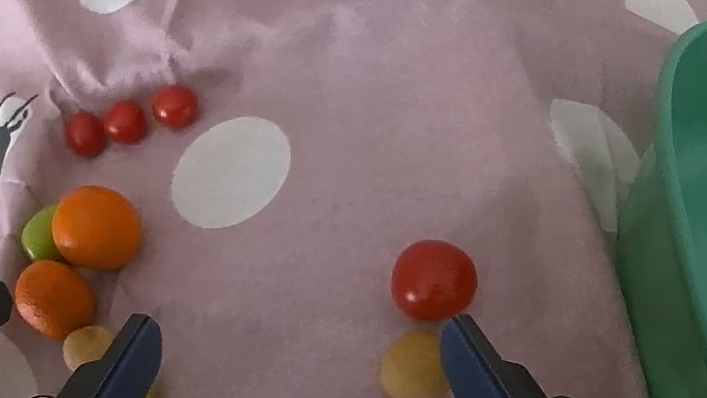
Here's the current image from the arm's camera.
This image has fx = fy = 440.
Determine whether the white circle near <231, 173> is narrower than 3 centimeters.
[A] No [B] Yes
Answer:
[A]
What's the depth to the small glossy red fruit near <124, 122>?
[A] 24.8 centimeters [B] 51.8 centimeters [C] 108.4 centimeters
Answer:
[A]
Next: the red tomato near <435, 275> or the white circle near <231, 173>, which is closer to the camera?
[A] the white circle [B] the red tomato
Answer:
[B]
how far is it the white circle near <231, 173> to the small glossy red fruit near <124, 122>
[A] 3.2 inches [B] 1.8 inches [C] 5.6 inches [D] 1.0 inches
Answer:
[A]
